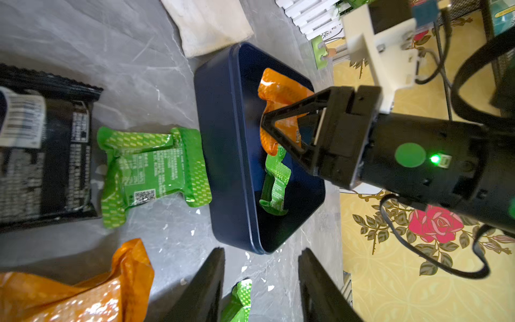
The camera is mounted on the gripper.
Which vertical edge of the frame is the closest one to the green packet near (156, 164), left or right?
=> Left
From the camera's view, to catch the black packet near (45, 102) before it topples sideways into the green packet near (156, 164), put the support on its right or left side?
=> Right
If the orange packet near (279, 90) is towed to the right on screen, is it being pulled toward the black packet near (45, 102)?
=> No
If the camera were focused on the black packet near (45, 102), would switching to the green packet near (156, 164) mean focusing nearer?
=> No
In a coordinate system for this image where y increases upward, would the orange packet near (279, 90) get a lower y value than the green packet near (156, 164)?
=> No
If a horizontal line sweeps up the photo from its bottom edge, which would it touch first, the green packet near (156, 164) or the black packet near (45, 102)?
=> The green packet
